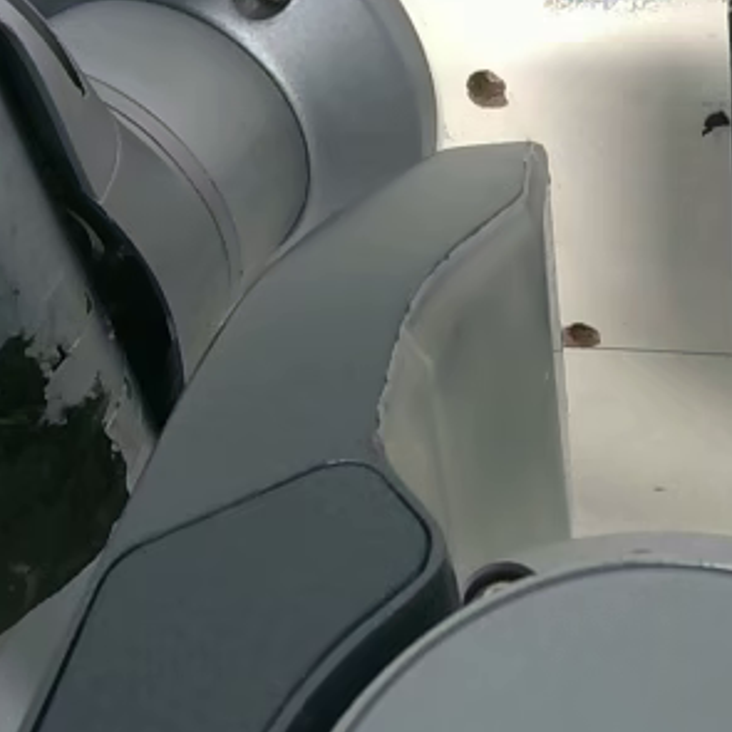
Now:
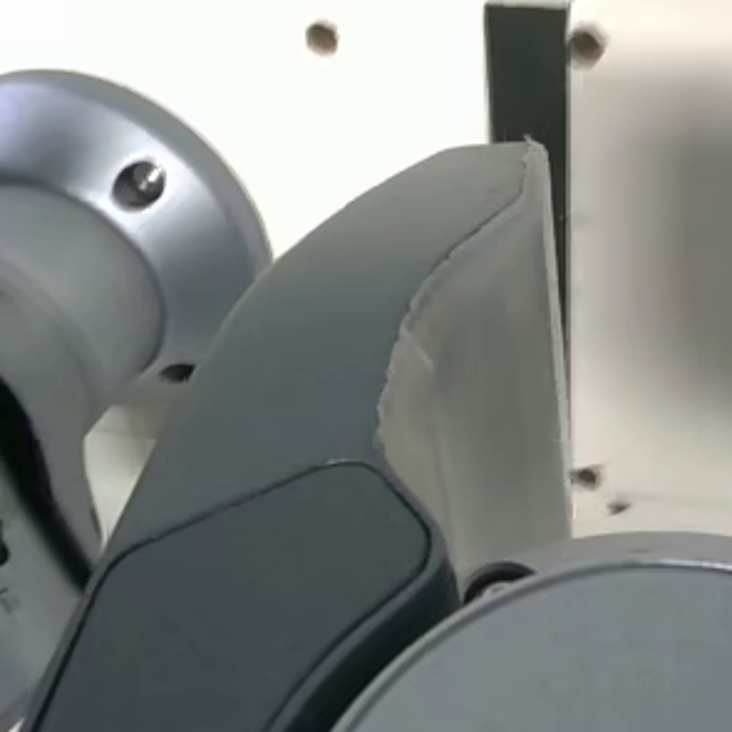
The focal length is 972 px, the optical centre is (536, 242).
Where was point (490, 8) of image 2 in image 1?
out of view
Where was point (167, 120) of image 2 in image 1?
out of view
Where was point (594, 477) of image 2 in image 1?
out of view
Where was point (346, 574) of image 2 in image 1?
on the gripper
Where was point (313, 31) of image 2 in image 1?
out of view
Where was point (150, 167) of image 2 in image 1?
out of view
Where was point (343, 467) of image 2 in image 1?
on the gripper
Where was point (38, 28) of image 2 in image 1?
out of view
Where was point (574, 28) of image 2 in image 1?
out of view
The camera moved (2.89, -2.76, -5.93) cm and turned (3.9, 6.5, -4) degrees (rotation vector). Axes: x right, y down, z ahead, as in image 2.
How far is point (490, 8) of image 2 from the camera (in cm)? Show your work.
In image 1: out of view, so can't triangulate
Depth: about 22.5 cm
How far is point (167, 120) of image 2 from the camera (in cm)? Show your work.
In image 1: out of view, so can't triangulate
Depth: about 25.1 cm
